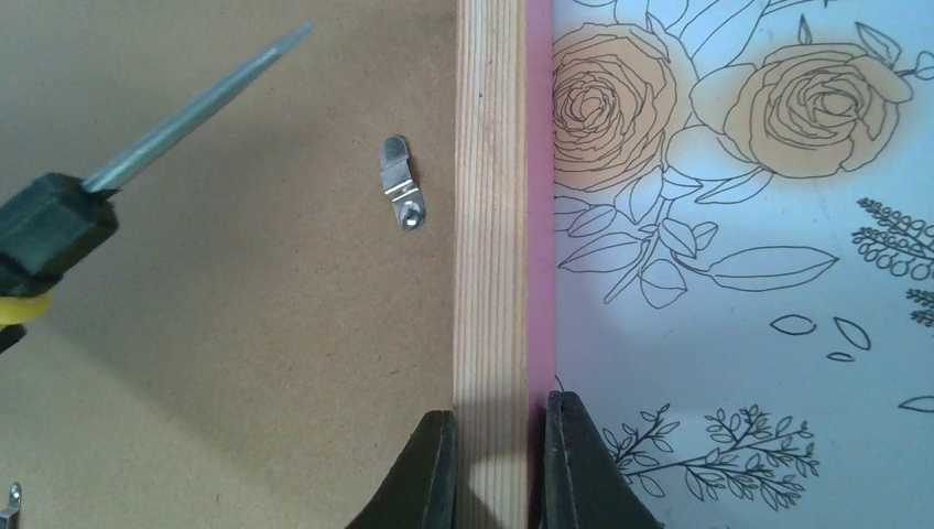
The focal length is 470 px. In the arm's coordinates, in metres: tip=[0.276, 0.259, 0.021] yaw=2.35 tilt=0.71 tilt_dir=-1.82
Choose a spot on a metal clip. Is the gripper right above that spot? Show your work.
Metal clip: at (400, 187)
Where the gripper would land: (478, 437)
Error right in the image ≈ -0.019 m
Error up in the image ≈ 0.054 m
Image right, in the arm's axes = (cos(yaw), sin(yaw)) = (cos(2.35), sin(2.35)) = (-0.703, 0.711)
Image up, in the arm's axes = (-sin(yaw), cos(yaw)) = (-0.711, -0.703)
Move = error right * image right + error up * image up = -0.019 * (-0.703, 0.711) + 0.054 * (-0.711, -0.703) = (-0.025, -0.051) m
Target = tip + move = (0.276, 0.259) + (-0.025, -0.051) = (0.251, 0.208) m
Length of the move = sqrt((-0.025)^2 + (-0.051)^2) = 0.057 m
Lined up (within 0.02 m)? 0.057 >= 0.02, so no
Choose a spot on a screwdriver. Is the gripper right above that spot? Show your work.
Screwdriver: at (56, 215)
Where the gripper would land: (478, 437)
Error right in the image ≈ -0.051 m
Error up in the image ≈ 0.039 m
Image right, in the arm's axes = (cos(yaw), sin(yaw)) = (cos(2.35), sin(2.35)) = (-0.703, 0.711)
Image up, in the arm's axes = (-sin(yaw), cos(yaw)) = (-0.711, -0.703)
Move = error right * image right + error up * image up = -0.051 * (-0.703, 0.711) + 0.039 * (-0.711, -0.703) = (0.008, -0.064) m
Target = tip + move = (0.276, 0.259) + (0.008, -0.064) = (0.284, 0.195) m
Length of the move = sqrt(0.008^2 + (-0.064)^2) = 0.064 m
Lined up (within 0.02 m)? 0.064 >= 0.02, so no
